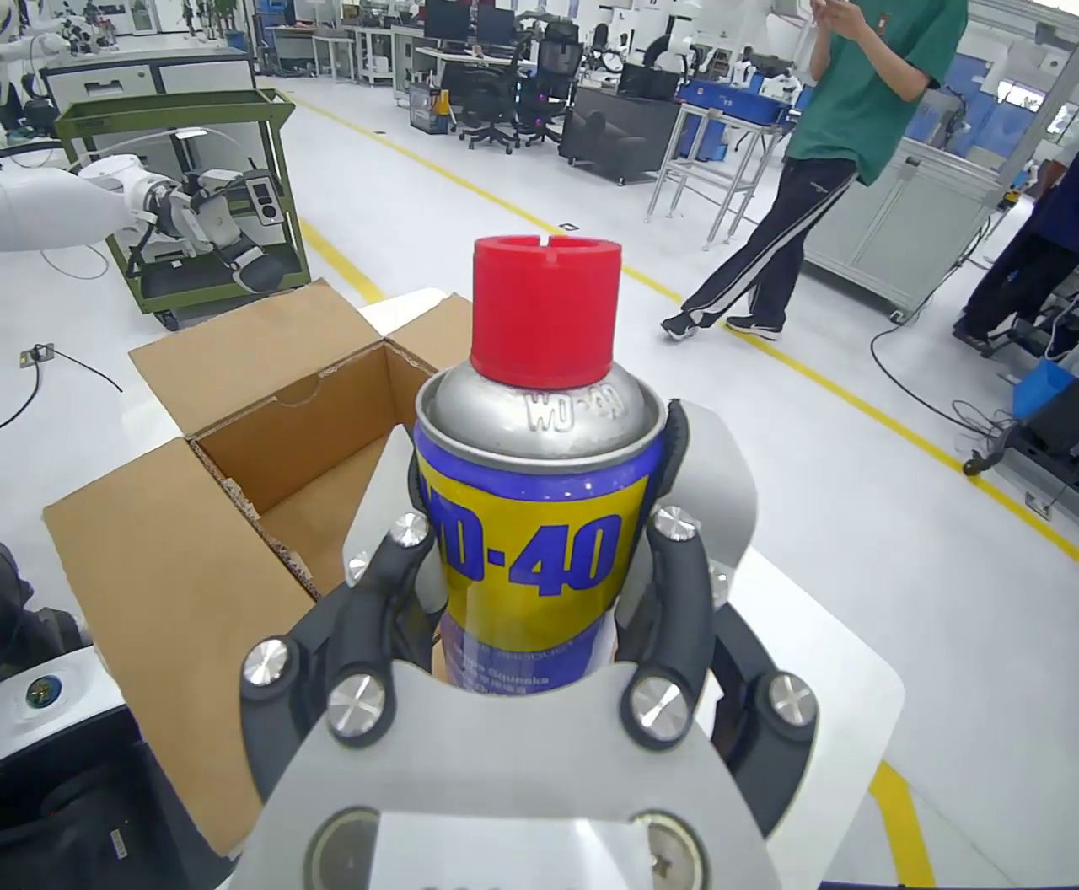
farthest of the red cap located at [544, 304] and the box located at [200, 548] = The box.
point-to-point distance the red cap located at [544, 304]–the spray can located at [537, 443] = 29 millimetres.
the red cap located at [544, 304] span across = 31 millimetres.
